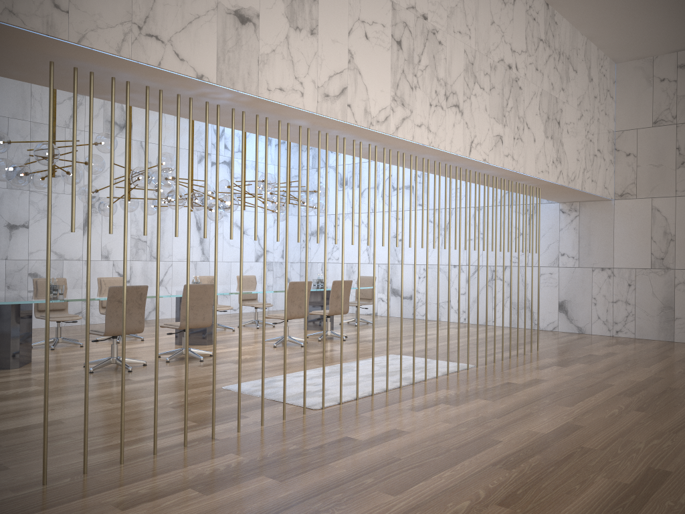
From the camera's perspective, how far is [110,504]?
125 inches

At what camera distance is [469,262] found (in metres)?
7.27

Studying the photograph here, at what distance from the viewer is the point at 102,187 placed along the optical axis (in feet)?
38.6

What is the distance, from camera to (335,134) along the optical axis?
220 inches

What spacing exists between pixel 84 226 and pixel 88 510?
369 inches

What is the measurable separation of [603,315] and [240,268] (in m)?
8.58

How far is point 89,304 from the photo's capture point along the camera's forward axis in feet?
11.9

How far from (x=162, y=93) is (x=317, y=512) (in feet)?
9.81

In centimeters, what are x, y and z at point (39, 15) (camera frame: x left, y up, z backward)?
(160, 128, -313)

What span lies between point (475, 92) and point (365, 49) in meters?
2.04

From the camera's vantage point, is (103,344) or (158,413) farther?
(103,344)

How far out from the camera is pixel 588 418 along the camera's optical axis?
5.07 metres

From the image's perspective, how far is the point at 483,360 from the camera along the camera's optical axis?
26.3ft

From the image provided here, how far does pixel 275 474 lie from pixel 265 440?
2.35 feet

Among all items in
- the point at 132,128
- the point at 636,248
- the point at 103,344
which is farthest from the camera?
the point at 132,128

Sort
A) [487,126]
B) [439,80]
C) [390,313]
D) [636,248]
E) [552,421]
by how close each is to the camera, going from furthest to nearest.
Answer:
[390,313] > [636,248] > [487,126] > [439,80] > [552,421]

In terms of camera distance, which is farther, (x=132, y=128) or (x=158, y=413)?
(x=132, y=128)

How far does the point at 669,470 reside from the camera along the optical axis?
382cm

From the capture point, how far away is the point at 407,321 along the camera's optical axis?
42.7 ft

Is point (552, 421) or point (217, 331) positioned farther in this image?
point (217, 331)

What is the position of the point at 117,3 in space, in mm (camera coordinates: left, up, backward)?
(1313, 1477, -3460)

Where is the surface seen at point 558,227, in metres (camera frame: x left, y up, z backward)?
(-4.19, 0.57, -11.52)

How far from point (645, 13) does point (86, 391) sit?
8.99m
